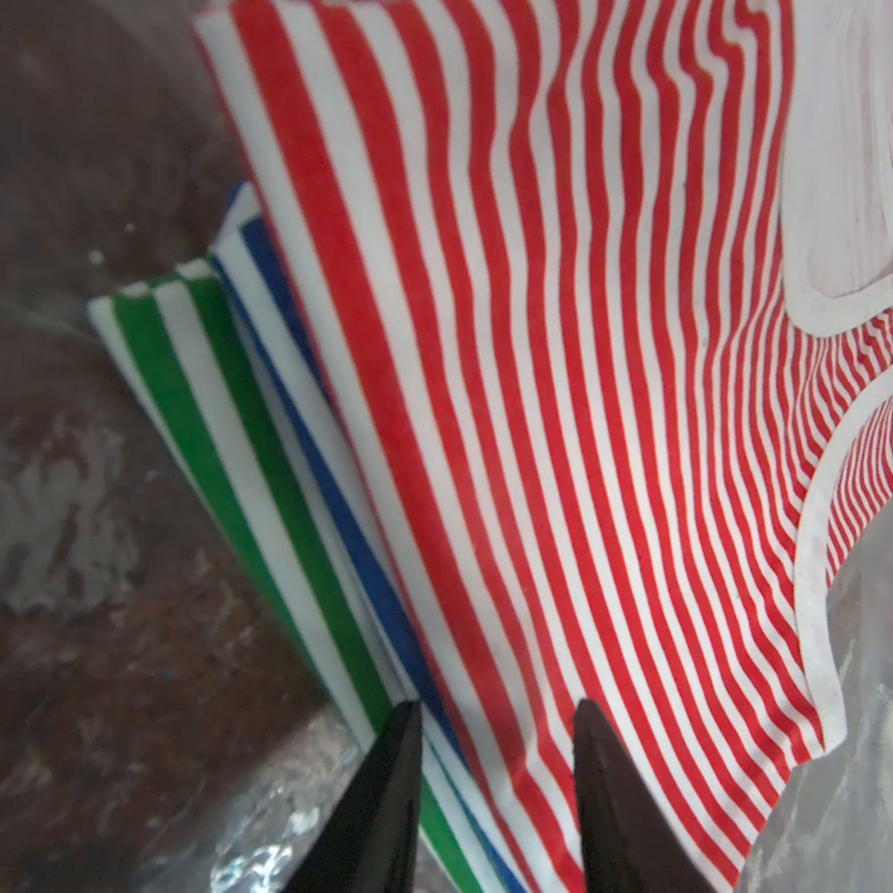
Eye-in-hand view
Find: distance between gripper tips and the striped garment seen at <615, 361>.
[A] 38 mm
[B] 77 mm
[B]

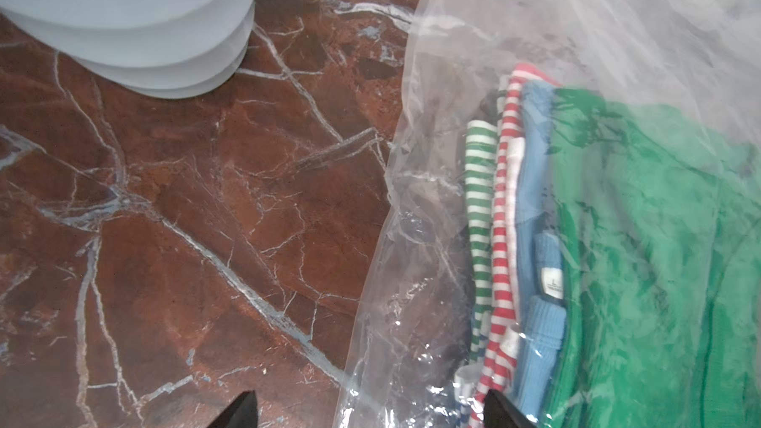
Find: distance between gripper tips and the striped cloth seen at <476, 207>.
[A] 93 mm
[B] 135 mm
[C] 196 mm
[B]

